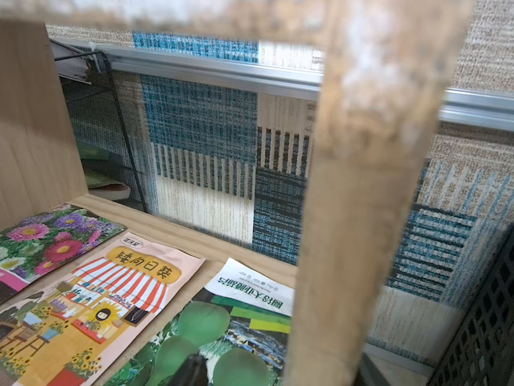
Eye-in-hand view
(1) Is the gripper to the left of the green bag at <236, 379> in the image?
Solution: No
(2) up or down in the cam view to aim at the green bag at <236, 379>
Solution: down
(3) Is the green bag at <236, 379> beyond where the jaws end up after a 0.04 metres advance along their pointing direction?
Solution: Yes
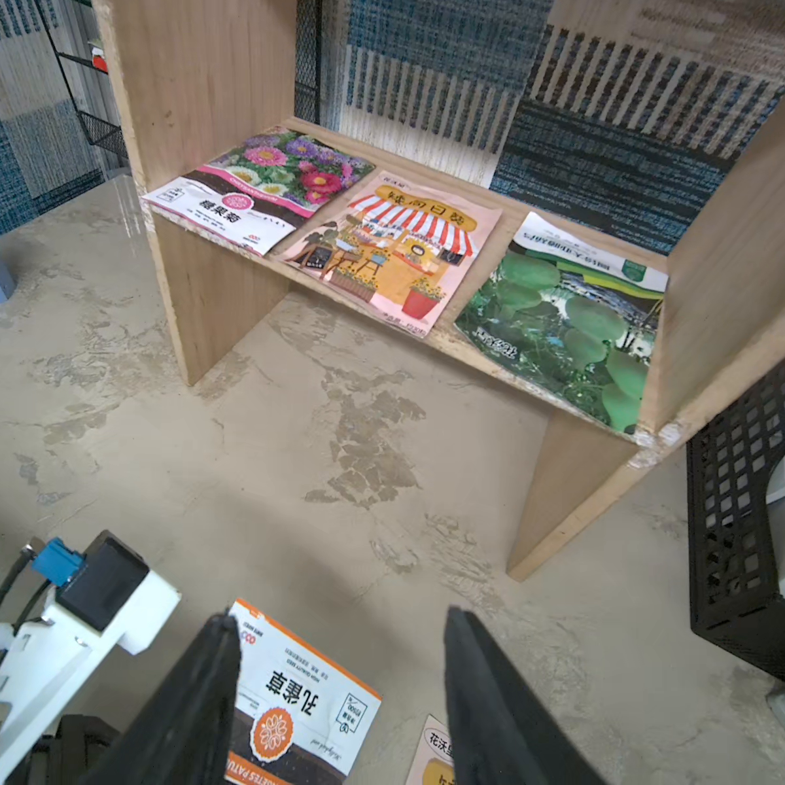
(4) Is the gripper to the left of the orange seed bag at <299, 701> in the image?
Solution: No
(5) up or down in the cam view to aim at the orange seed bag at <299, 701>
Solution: down
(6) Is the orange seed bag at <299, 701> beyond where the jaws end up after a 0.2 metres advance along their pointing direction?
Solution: No
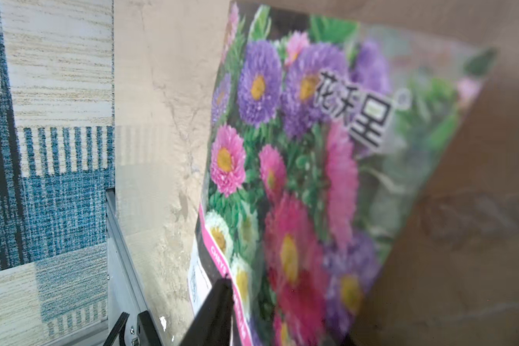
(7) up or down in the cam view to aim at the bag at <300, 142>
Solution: up
